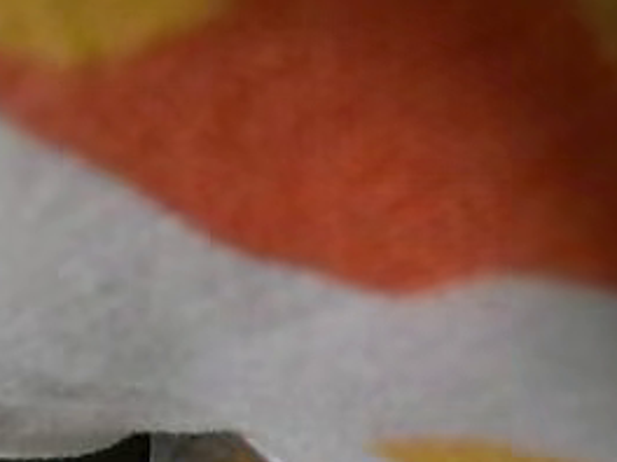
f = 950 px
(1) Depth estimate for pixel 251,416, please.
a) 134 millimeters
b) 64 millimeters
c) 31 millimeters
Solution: b
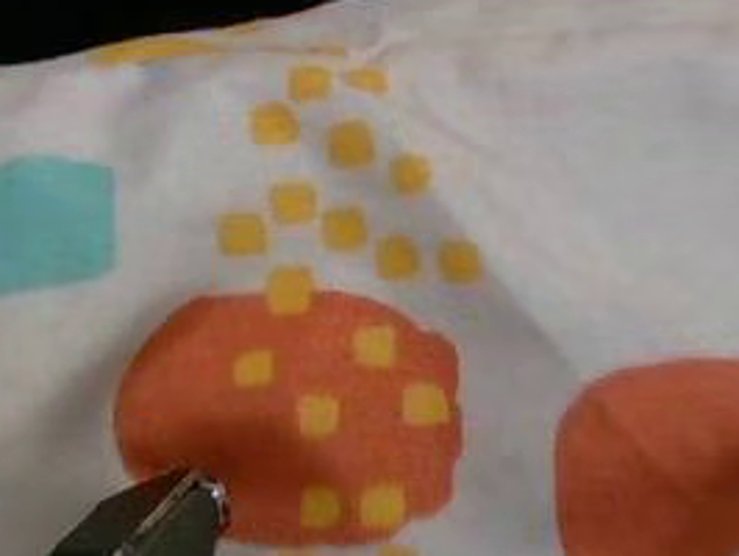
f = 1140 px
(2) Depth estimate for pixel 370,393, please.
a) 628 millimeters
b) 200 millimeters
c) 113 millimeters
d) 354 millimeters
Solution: c
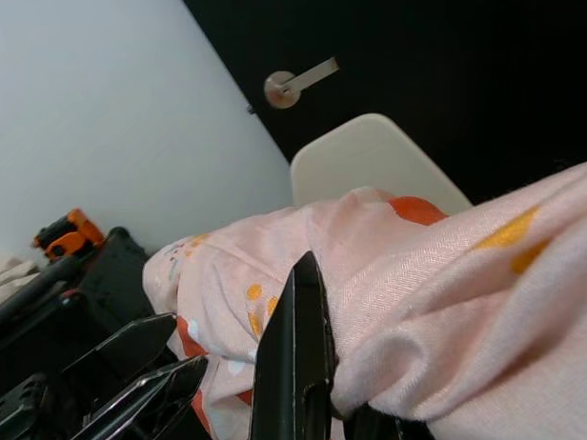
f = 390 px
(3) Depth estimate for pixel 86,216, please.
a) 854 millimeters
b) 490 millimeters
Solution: a
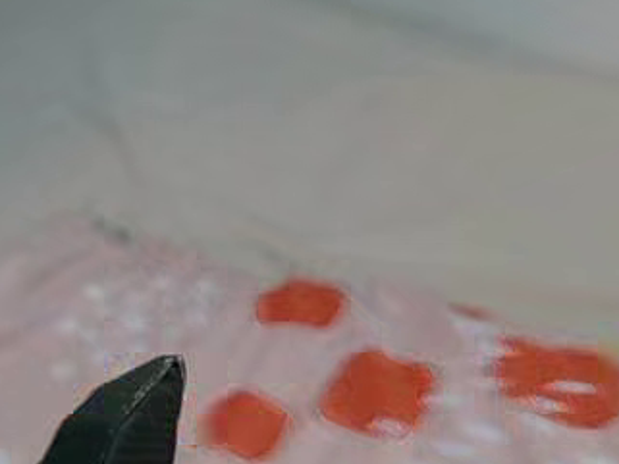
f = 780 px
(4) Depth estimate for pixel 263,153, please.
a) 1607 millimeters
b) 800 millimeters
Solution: b
